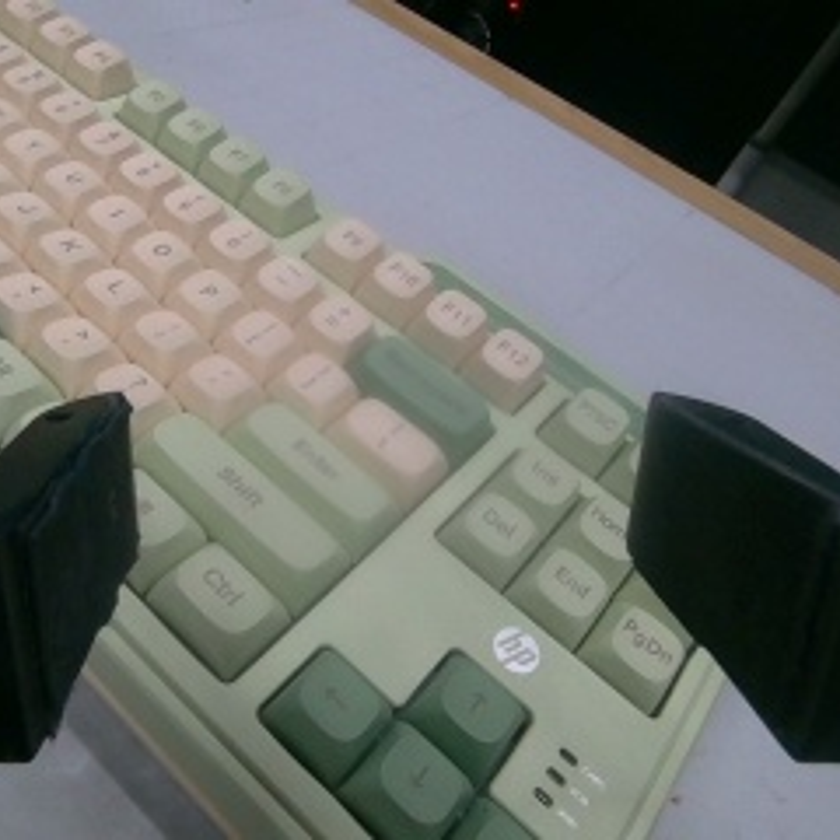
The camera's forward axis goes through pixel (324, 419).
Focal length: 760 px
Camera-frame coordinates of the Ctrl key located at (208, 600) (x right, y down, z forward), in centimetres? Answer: (-2.1, 3.4, 14.2)
